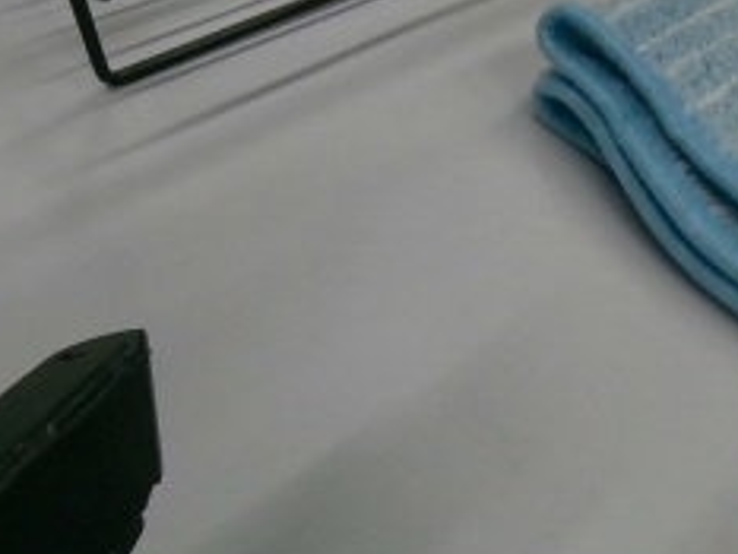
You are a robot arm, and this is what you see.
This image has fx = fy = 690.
extra depth of the spot at (248, 83) over the spot at (26, 457) (centimetres) ... 14.6
extra depth of the spot at (109, 150) over the spot at (590, 517) (centimetres) ... 5.1
extra depth of the spot at (470, 74) over the spot at (58, 289) (centimetres) ... 5.9
the spot at (58, 289)–the spot at (26, 457) distance (centimetres) ... 10.7
